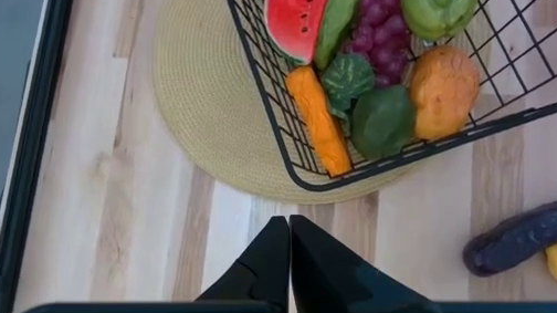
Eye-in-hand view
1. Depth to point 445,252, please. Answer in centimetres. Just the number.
35.7
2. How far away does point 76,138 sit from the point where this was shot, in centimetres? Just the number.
42.2
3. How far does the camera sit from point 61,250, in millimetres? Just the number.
399
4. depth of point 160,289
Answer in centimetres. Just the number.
37.9
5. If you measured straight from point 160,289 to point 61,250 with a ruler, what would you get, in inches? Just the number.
5.2
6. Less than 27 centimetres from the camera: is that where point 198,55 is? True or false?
False
